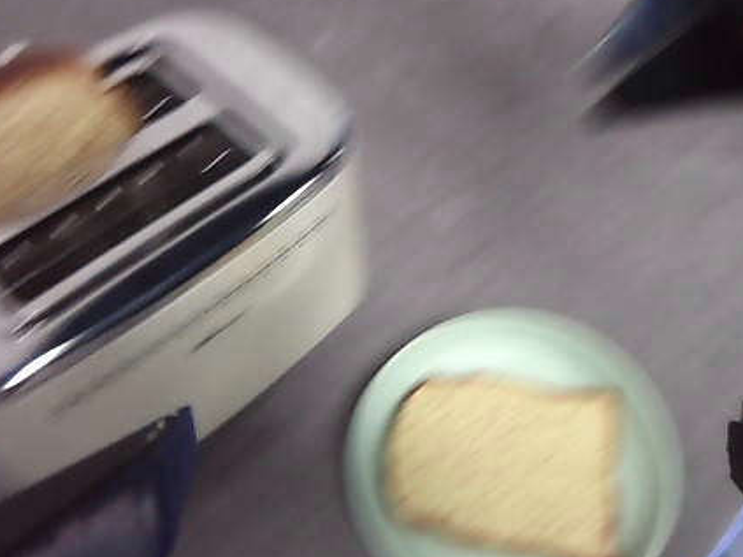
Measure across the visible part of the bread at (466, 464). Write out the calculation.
Physical span: about 14.6 cm
Edges: (384, 455), (613, 481)
Apparent span = sqrt((613 - 384)^2 + (481 - 455)^2) = 230 px
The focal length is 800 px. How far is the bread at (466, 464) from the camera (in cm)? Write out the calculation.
Distance = focal length * physical span / apparent span = 800 * 14.6 / 230 = 50.8 cm
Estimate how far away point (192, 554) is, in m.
0.477
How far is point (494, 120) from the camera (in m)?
0.683
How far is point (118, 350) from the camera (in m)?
0.364
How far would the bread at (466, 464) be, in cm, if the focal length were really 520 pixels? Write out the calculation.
Distance = focal length * physical span / apparent span = 520 * 14.6 / 230 = 33.0 cm
